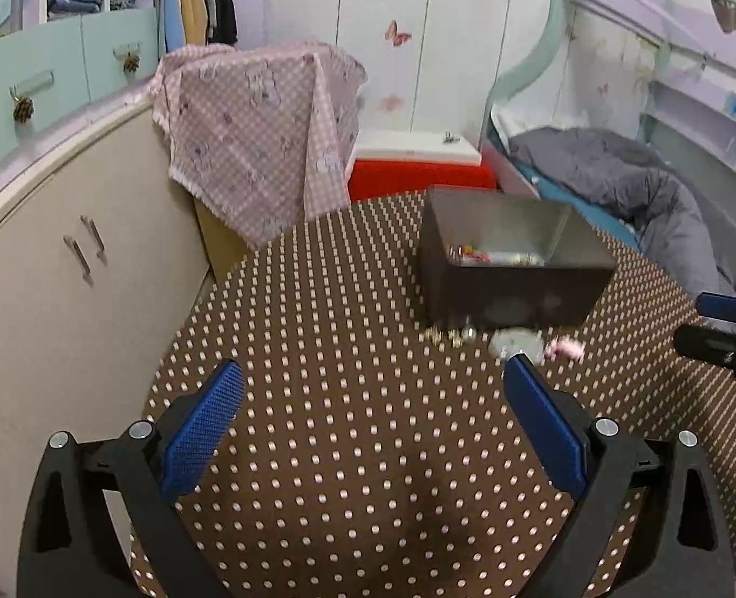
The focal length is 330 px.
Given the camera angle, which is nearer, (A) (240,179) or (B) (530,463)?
(B) (530,463)

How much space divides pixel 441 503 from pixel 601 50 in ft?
6.95

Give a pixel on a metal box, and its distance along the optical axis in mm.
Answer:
(512, 291), 211 mm

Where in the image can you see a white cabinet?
(48,258)

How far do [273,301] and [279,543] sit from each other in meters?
0.17

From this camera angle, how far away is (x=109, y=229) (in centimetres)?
56.6

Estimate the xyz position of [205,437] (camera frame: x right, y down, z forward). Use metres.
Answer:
(-0.046, 0.041, 0.082)

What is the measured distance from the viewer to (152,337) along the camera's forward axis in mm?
790

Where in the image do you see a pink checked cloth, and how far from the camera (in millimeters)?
[258, 133], 799 millimeters

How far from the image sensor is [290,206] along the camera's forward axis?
0.94 m

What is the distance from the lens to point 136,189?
65.5 centimetres

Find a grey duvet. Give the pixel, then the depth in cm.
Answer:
(642, 191), 82.4 cm

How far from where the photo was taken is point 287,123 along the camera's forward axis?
782 millimetres

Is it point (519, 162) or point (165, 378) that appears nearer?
point (165, 378)

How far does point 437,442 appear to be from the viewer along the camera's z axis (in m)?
0.18

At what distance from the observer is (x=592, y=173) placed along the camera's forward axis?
1003 millimetres

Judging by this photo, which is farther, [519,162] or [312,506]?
[519,162]

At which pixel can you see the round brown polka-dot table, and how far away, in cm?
[345, 446], 17.8 cm

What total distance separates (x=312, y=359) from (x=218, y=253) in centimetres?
104.2

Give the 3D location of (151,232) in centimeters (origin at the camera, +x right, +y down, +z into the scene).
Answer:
(-58.9, -16.7, 75.6)

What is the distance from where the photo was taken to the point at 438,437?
18.3cm

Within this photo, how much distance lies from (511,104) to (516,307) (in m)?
1.63

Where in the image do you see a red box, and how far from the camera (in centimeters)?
(421, 176), 133.5 centimeters
